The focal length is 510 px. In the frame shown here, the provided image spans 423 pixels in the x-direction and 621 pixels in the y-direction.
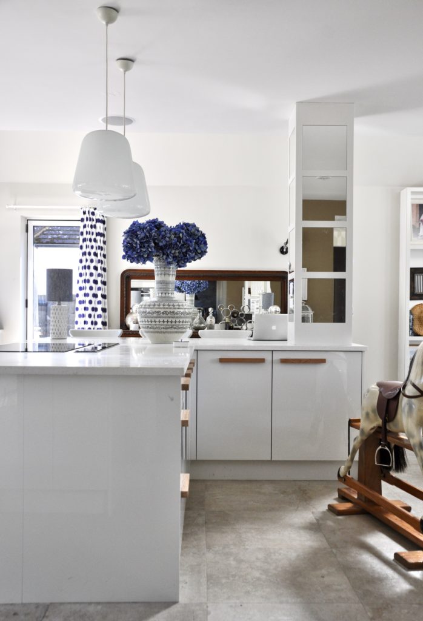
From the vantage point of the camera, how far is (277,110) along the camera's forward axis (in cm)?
369

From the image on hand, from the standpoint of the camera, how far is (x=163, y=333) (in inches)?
113

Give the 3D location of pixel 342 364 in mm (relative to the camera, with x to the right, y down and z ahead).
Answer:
(864, 359, 3379)

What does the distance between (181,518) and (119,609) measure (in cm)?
60

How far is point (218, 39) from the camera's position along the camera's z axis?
2711 millimetres

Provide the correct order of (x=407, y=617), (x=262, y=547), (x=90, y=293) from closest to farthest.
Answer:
(x=407, y=617)
(x=262, y=547)
(x=90, y=293)

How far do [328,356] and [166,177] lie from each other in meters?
3.25

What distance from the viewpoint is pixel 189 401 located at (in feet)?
10.7

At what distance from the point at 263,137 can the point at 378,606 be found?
4.53 metres

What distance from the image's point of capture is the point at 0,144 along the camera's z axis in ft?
17.7

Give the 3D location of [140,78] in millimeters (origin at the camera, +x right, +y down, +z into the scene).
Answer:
(-443, -1453, 3201)

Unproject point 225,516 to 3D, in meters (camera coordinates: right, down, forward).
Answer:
(0.08, 1.12, 2.77)

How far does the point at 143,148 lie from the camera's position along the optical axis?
5484mm

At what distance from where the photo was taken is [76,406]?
1.88 metres

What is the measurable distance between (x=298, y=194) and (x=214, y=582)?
99.7 inches

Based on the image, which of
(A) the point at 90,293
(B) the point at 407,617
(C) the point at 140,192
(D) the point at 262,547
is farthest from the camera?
(A) the point at 90,293

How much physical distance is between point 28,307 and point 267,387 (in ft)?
12.3

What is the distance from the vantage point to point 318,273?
360 cm

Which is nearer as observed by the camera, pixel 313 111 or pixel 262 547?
pixel 262 547

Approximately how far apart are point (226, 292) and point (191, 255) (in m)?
2.96

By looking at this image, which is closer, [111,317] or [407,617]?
[407,617]

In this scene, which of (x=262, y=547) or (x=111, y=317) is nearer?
(x=262, y=547)

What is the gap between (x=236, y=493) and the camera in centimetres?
314
